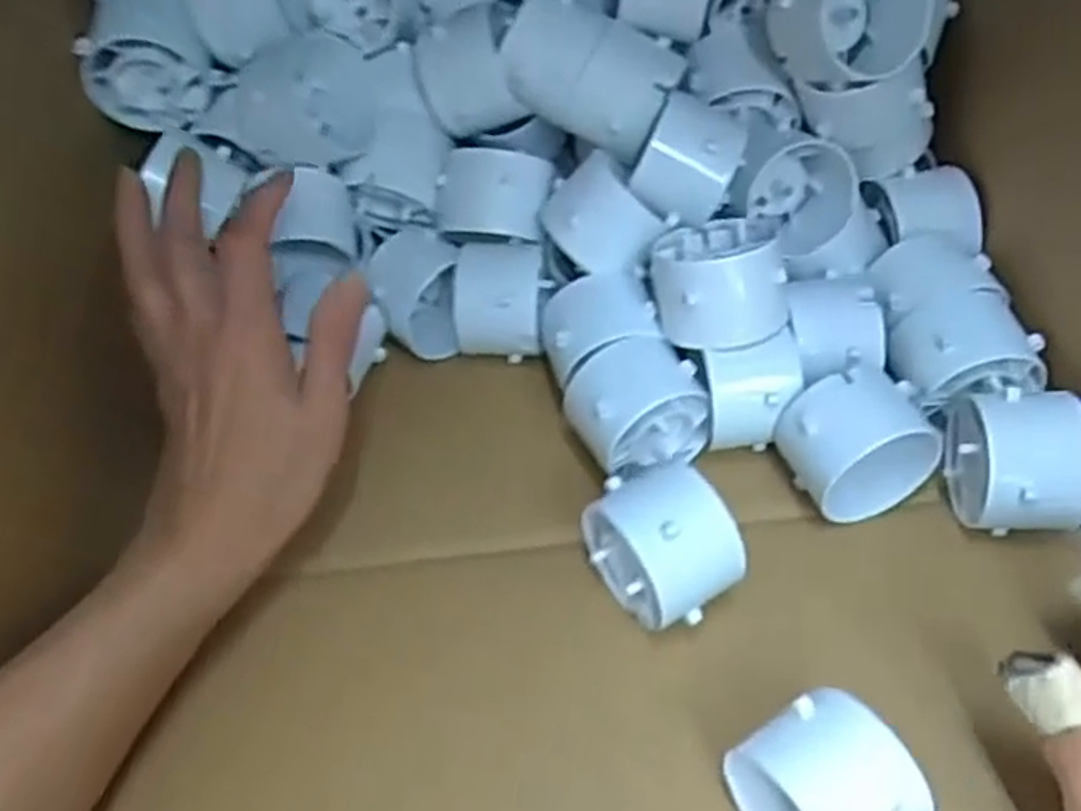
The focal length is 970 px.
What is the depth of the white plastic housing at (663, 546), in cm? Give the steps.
Endpoints: (611, 490), (698, 622)
Physical span ≈ 5.5 cm
Apparent span = √((698 − 611)² + (622 − 490)²) = 158 px
Depth = focal length × physical span ÷ apparent span = 970 × 5.5 ÷ 158 = 33.8 cm
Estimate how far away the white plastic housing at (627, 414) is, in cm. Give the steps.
Endpoints: (562, 405), (710, 405)
Physical span ≈ 5.8 cm
Apparent span = 710 − 562 = 148 px
Depth = focal length × physical span ÷ apparent span = 970 × 5.8 ÷ 148 = 38.0 cm
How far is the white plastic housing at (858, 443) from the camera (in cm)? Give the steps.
Endpoints: (808, 386), (904, 500)
Physical span ≈ 5.6 cm
Apparent span = √((904 − 808)² + (500 − 386)²) = 149 px
Depth = focal length × physical span ÷ apparent span = 970 × 5.6 ÷ 149 = 36.5 cm
